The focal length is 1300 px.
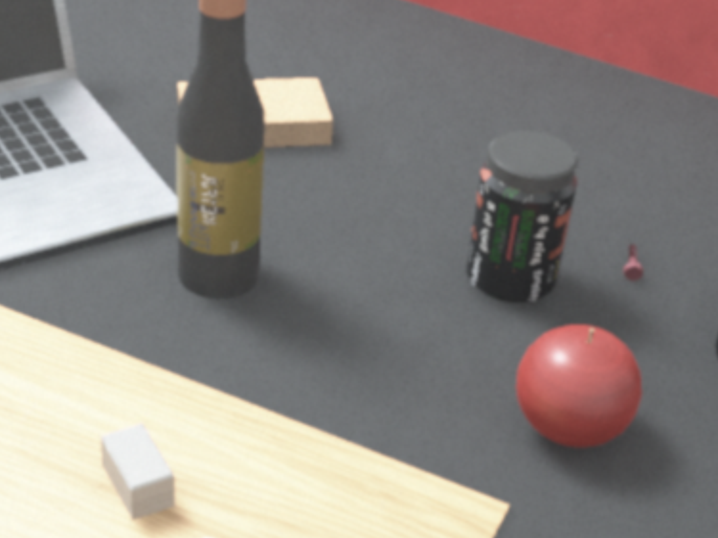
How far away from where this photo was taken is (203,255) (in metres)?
0.918

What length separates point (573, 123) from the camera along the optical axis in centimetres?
118.4

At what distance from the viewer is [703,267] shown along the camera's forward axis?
1018 mm

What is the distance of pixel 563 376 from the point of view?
0.803 meters

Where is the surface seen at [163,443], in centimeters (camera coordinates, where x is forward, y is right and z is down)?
(81.5, -12.3, 11.0)

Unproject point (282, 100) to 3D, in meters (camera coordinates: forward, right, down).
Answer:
(1.128, -0.066, -0.146)

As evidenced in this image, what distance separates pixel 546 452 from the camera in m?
0.838

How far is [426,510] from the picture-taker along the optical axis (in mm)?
787

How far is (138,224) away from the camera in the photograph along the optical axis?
99.0 cm

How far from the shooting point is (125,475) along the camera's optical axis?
0.752m

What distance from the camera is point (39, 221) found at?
3.215 ft
